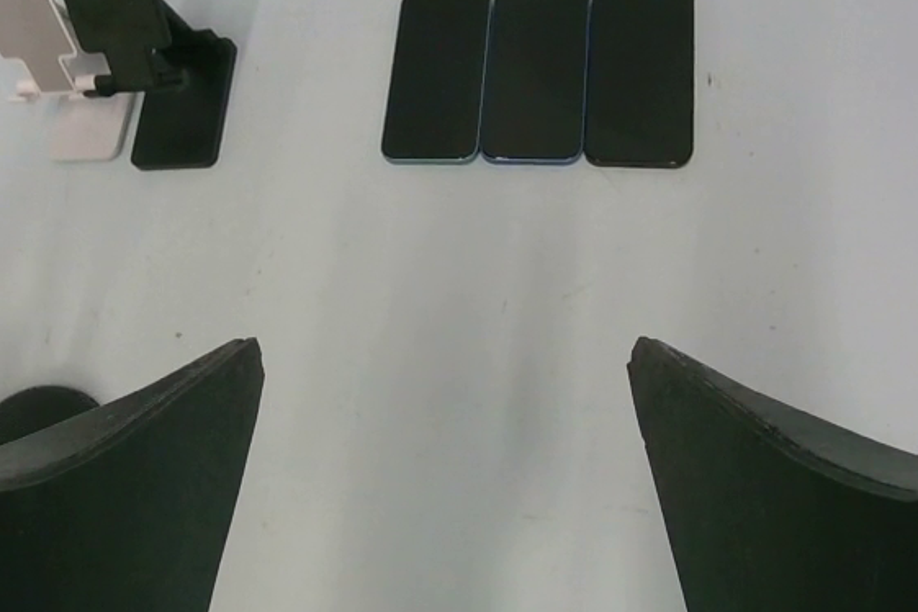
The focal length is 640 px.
1. Compute the distance along the gripper's forward axis from the finger tips to the phone near x=640, y=56.
A) 54.4 cm
B) 31.5 cm
B
2. I need to know whether the black stand near x=123, y=2 is less than 70 cm from the hand's fingertips.
A) Yes
B) No
A
3. Right or left: which way to slide the gripper toward the phone near x=640, y=56?
A) right
B) left
A
